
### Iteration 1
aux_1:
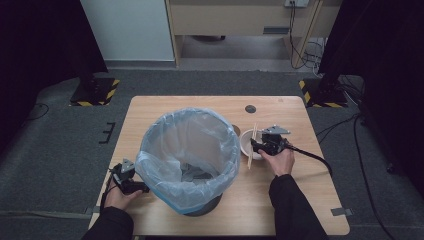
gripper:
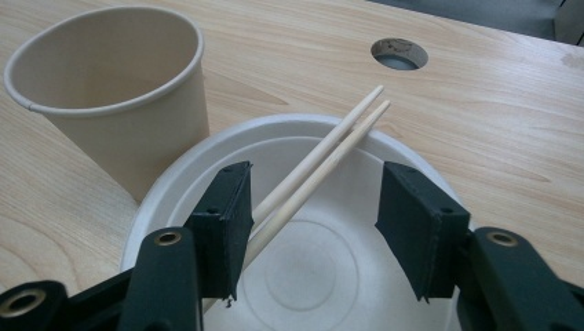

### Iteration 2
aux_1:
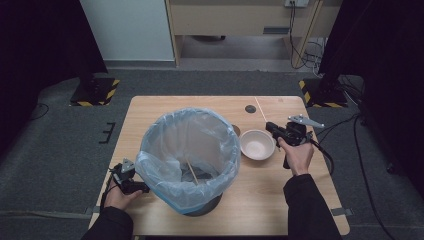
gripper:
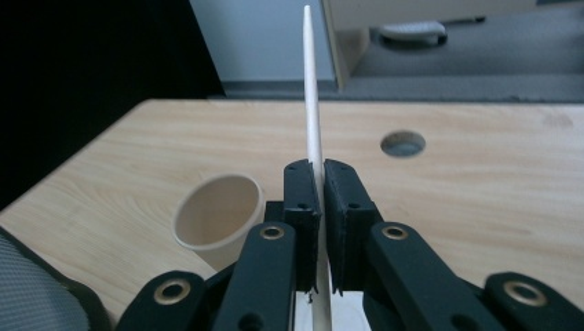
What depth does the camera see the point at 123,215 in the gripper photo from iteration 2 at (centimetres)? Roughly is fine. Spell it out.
thirty-nine centimetres
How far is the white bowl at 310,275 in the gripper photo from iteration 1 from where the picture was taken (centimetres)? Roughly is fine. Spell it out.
fifteen centimetres
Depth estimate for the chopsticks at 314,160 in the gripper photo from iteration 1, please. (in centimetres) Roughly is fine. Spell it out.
twelve centimetres
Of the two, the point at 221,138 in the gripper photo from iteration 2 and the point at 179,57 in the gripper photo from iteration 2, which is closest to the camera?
the point at 221,138 in the gripper photo from iteration 2
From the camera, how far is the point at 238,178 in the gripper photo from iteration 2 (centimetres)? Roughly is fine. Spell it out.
twenty-five centimetres
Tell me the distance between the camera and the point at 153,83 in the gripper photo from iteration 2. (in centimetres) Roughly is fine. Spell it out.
one hundred sixty centimetres
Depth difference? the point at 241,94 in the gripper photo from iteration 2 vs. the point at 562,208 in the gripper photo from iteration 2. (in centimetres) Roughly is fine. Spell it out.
one hundred sixty-five centimetres
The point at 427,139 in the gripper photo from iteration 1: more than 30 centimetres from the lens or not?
no
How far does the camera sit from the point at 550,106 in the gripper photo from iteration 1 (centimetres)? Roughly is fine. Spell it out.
twenty-three centimetres
